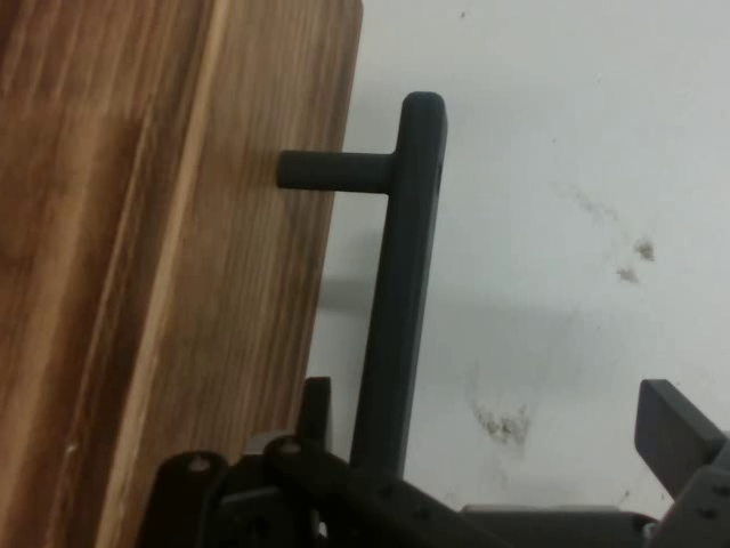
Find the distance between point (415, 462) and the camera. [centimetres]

27 cm

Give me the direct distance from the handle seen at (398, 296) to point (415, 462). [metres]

0.09 m

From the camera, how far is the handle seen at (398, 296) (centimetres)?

21 cm

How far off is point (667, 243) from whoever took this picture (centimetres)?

27 cm

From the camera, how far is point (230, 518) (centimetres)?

12 cm

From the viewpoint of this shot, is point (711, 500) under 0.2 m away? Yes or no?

yes

